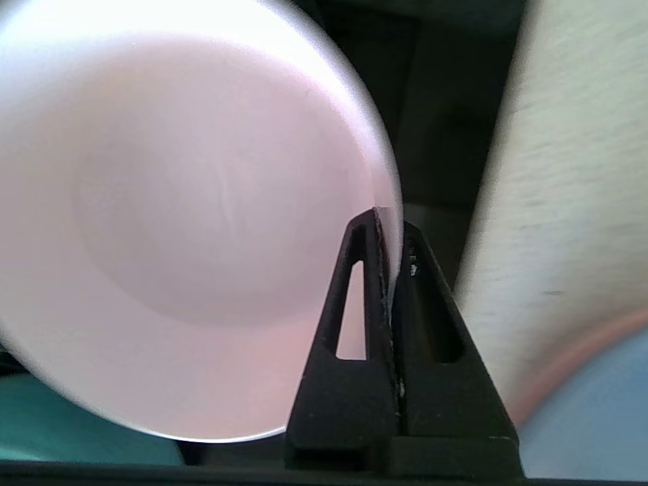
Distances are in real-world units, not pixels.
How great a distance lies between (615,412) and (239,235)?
19.7cm

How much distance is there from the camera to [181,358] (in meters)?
0.178

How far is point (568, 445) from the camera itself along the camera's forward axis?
0.202 metres

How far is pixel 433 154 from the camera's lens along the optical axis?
16.9 cm

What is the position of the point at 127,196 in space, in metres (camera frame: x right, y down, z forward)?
(-0.075, -0.018, 0.169)

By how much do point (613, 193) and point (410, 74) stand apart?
3.93 inches

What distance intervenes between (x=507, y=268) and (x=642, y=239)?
62 mm

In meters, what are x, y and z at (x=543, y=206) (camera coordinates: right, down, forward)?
(0.091, -0.015, 0.178)

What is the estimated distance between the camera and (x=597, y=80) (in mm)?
169

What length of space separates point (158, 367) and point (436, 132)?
143mm

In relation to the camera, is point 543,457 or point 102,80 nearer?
point 102,80

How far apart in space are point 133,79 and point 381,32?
8.9 centimetres

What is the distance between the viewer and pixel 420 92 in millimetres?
165

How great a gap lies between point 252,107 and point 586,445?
21.6cm

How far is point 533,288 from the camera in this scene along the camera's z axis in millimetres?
185

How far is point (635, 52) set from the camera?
168 millimetres

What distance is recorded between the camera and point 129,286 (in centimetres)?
18.0

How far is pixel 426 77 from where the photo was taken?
0.539ft

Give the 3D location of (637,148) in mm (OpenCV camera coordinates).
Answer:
(130, -39, 176)
